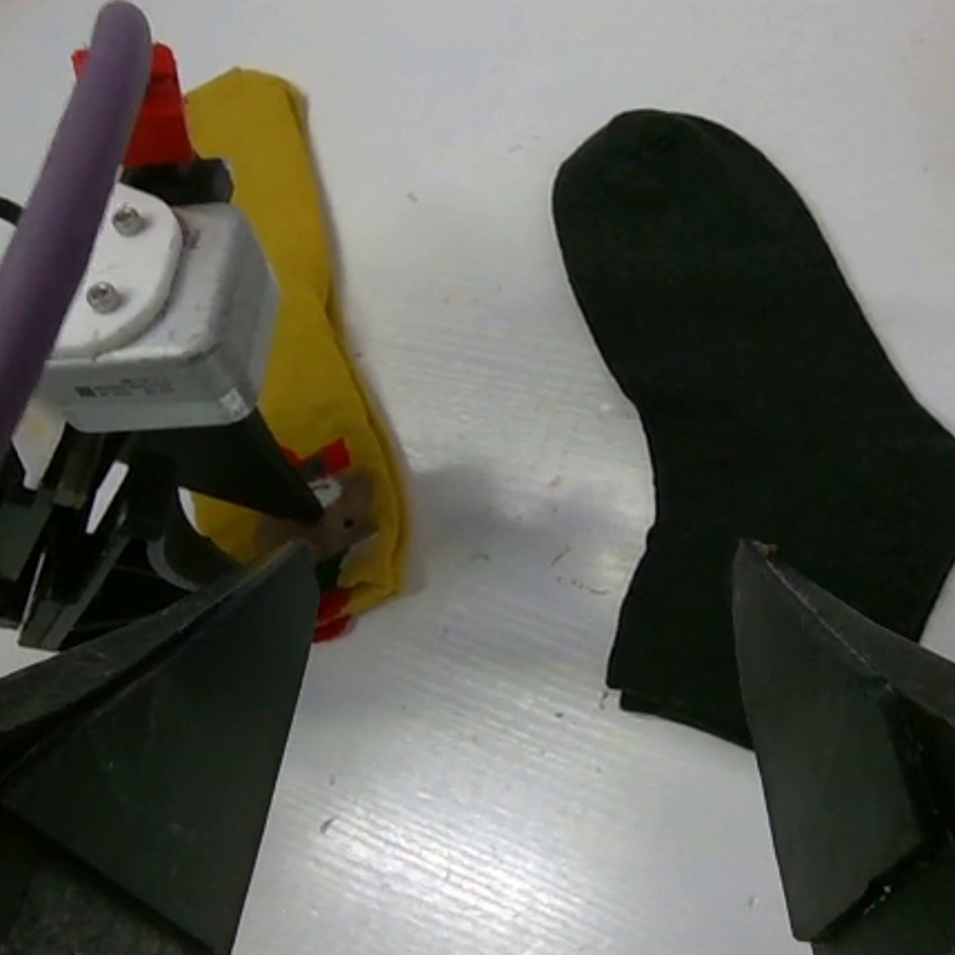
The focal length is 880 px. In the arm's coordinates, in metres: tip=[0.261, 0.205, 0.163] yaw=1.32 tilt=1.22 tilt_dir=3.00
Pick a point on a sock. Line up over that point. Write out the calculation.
Sock: at (245, 116)
Going straight down, the gripper lands at: (671, 657)
Offset right in the picture ~ -0.194 m
Offset up in the picture ~ 0.258 m
Picture right, in the arm's axes = (cos(yaw), sin(yaw)) = (cos(1.32), sin(1.32)) = (0.248, 0.969)
Picture up, in the arm's axes = (-sin(yaw), cos(yaw)) = (-0.969, 0.248)
Move = offset right * picture right + offset up * picture up = -0.194 * (0.248, 0.969) + 0.258 * (-0.969, 0.248) = (-0.298, -0.124) m
New position = tip + move = (0.261, 0.205) + (-0.298, -0.124) = (-0.037, 0.081) m
Distance to move = sqrt((-0.298)**2 + (-0.124)**2) = 0.323 m
Lined up to begin with (within 0.02 m)? 0.323 >= 0.02, so no
